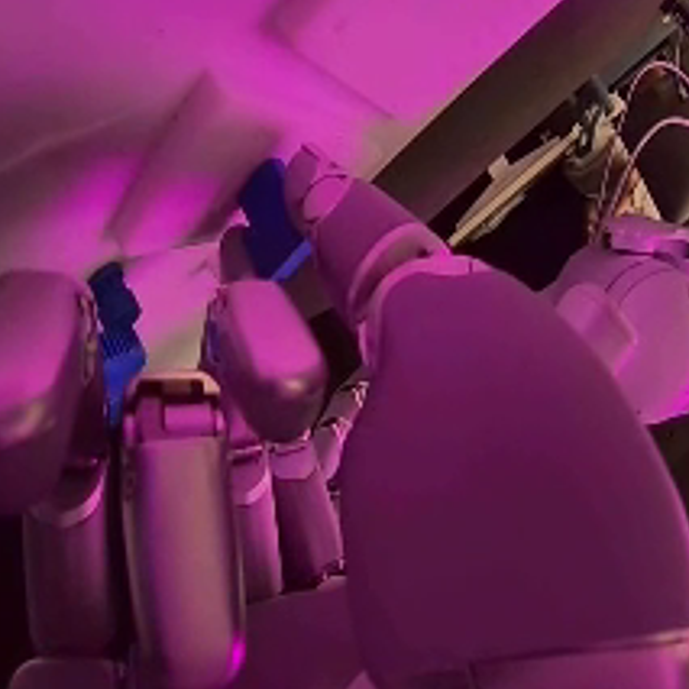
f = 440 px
| the small blue block at (111, 331) distance to camera | 12.5 cm |
| closest to lens, point (266, 185) or point (279, 14) | point (279, 14) |
| point (587, 160) distance from viewpoint | 126.8 cm |
| sensor-to-point (108, 185) distance | 9.6 cm |
| camera range to point (173, 205) | 11.2 cm |
| measured depth of point (156, 211) | 10.9 cm |
| point (224, 189) observed depth | 12.6 cm |
| real distance point (279, 14) to the small blue block at (111, 331) | 8.9 cm |
